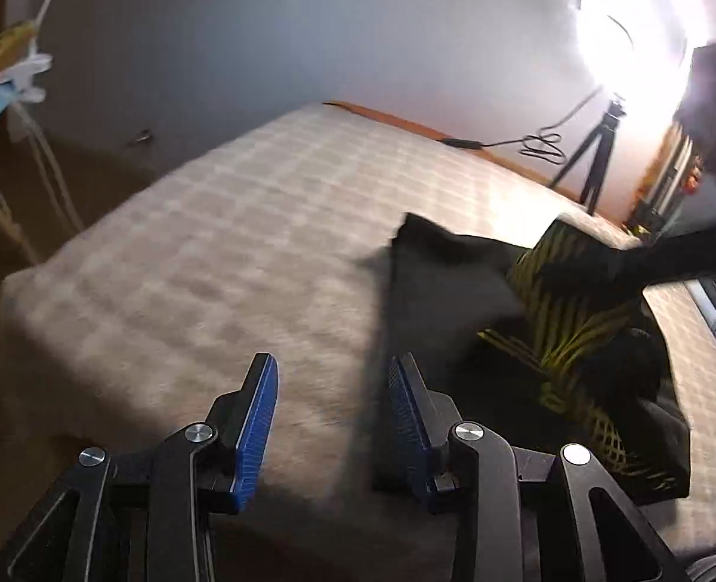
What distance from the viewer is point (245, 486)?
0.07 meters

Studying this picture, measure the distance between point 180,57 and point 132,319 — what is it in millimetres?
771

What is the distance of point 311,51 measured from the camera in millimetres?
576

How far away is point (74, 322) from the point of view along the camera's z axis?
16.2cm

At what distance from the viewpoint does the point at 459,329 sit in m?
0.22

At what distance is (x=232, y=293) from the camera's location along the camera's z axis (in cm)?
21.2

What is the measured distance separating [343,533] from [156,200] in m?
0.27

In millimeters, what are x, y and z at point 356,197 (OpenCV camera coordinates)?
(-1, -86, 333)

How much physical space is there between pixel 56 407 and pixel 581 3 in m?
0.77

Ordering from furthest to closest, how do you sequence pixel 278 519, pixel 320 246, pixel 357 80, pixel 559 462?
1. pixel 357 80
2. pixel 320 246
3. pixel 278 519
4. pixel 559 462

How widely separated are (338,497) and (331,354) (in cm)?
7.9

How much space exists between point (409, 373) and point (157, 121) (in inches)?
37.43

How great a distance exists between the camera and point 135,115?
768 mm

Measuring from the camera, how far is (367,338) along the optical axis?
213 mm

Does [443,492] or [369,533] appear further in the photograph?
[369,533]

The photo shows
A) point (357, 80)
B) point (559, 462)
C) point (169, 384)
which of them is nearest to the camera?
point (559, 462)

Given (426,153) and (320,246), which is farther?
(426,153)

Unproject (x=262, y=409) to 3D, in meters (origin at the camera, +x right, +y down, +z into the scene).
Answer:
(-0.026, 0.033, 0.094)

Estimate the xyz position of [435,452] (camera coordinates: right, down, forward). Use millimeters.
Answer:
(18, 37, 78)

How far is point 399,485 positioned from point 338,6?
0.70 meters

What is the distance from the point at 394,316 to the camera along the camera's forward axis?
0.733 ft

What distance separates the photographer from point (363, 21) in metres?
0.52

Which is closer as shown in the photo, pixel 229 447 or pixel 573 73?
pixel 229 447
